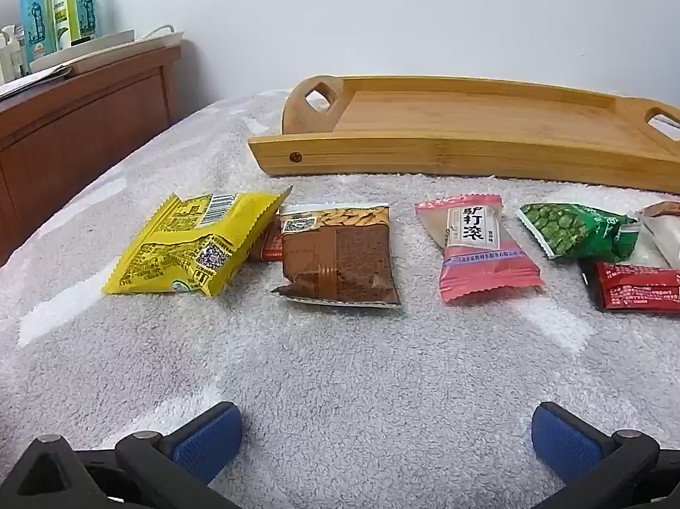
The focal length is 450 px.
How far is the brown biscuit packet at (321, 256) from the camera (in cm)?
19.5
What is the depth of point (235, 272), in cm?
19.7
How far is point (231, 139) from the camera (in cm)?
34.5
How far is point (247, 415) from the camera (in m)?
0.151
